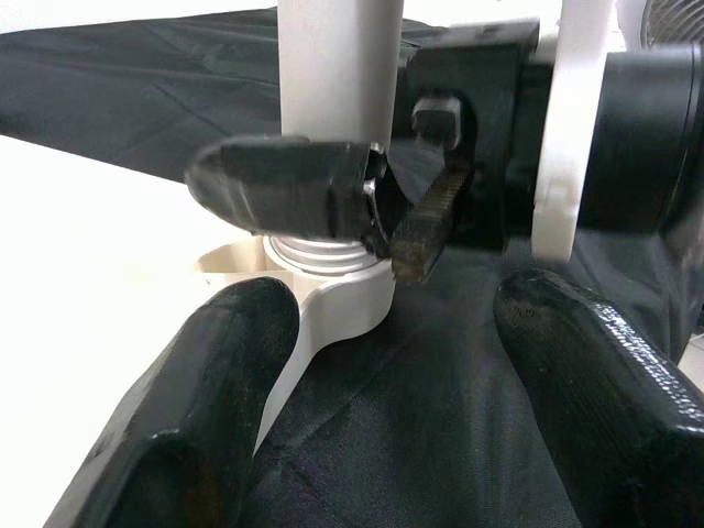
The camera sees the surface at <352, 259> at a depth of 5.5 in.
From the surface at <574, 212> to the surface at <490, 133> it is 1.0 in.
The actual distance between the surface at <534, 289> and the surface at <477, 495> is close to 2.8 in.
